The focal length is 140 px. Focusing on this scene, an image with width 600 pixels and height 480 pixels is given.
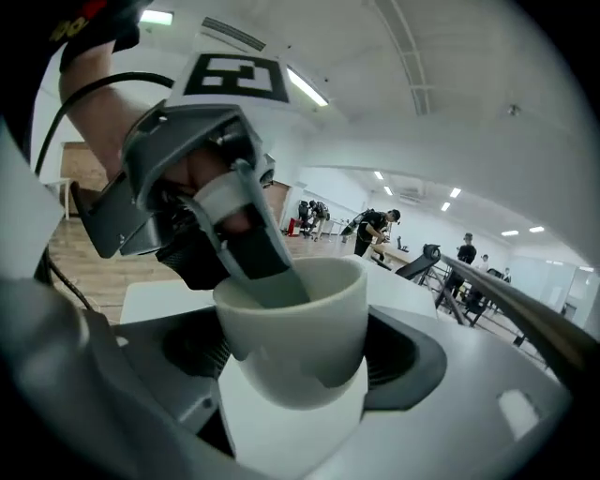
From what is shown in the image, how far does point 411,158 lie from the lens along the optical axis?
1948 mm

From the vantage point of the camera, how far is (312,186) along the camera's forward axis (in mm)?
4394

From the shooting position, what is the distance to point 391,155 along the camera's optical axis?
7.182 feet

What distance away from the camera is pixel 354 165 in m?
2.74

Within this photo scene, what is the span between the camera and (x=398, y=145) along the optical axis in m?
2.06

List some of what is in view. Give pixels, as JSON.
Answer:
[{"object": "cup", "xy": [295, 323]}]

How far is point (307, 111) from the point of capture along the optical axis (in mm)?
2630

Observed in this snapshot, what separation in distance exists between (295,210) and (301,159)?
1530 millimetres

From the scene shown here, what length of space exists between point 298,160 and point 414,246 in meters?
5.86

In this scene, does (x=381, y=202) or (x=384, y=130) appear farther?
(x=381, y=202)

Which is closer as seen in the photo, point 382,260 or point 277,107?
point 382,260

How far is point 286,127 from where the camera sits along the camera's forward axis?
3042mm

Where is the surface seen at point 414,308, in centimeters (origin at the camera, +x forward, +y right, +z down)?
(45.0, 47.6, 29.2)

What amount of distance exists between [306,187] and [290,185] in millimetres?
589

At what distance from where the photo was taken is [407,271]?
4.197 feet

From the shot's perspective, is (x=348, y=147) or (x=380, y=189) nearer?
(x=348, y=147)

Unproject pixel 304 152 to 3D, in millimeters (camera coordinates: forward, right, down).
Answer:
(3714, 143, -2476)

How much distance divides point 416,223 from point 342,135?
197.49 inches
